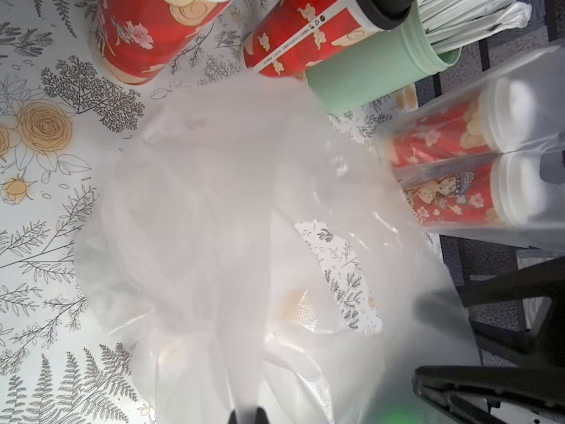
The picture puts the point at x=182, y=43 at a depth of 25 centimetres.
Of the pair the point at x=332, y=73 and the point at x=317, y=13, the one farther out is the point at x=332, y=73.
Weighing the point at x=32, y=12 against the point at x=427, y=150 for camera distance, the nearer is the point at x=32, y=12.
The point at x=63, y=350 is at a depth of 24 centimetres.
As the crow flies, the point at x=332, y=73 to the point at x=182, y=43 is 25 centimetres.
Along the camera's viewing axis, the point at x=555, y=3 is 59 centimetres out.
